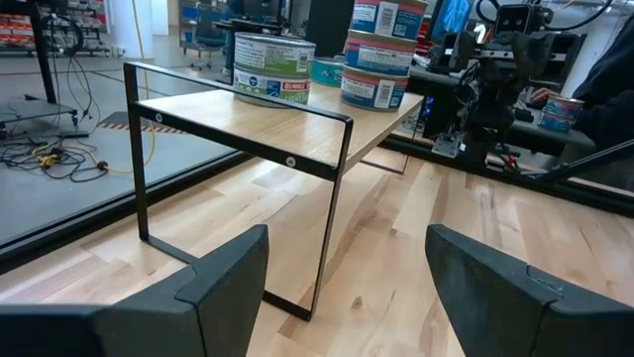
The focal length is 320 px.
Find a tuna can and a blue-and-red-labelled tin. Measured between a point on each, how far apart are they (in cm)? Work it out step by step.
Tuna can: at (379, 54), depth ≈ 35.5 cm
Blue-and-red-labelled tin: at (560, 112), depth ≈ 88.1 cm
Offset across the image ≈ 60.3 cm
Depth offset = 88.1 - 35.5 = 52.6 cm
Total distance = √(offset across the image² + depth offset²) = √(60.3² + 52.6²) = 80.0 cm
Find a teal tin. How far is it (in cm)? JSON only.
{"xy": [327, 72], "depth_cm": 50.4}
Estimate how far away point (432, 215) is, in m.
0.48
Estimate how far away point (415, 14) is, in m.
0.34
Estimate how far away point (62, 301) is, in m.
0.26
